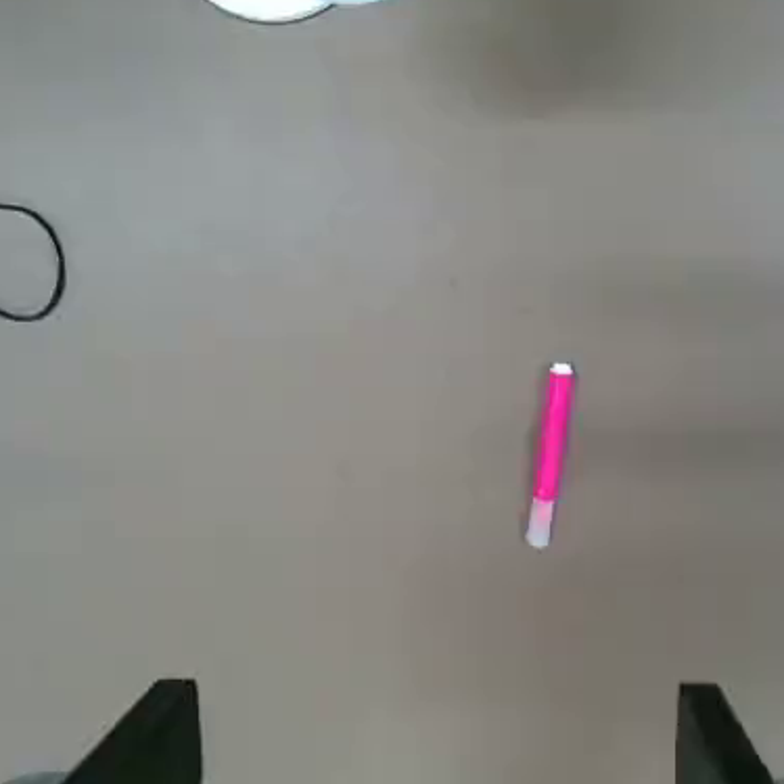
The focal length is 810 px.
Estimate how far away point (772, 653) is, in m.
0.618
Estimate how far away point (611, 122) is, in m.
0.529
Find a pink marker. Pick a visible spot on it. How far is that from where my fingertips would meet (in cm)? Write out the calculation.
Where the fingertips would meet: pixel (443, 695), depth ≈ 15.6 cm
Pink marker: pixel (555, 425), depth ≈ 56.8 cm
Forward = object depth - fingertip depth = 56.8 - 15.6 = 41.2 cm
Right of the fingertips ≈ 5.6 cm
Down from the fingertips ≈ -5.5 cm
Distance = sqrt(forward^2 + right^2 + down^2) = sqrt(41.2^2 + 5.6^2 + (-5.5)^2) = 41.9 cm
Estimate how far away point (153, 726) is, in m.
0.121
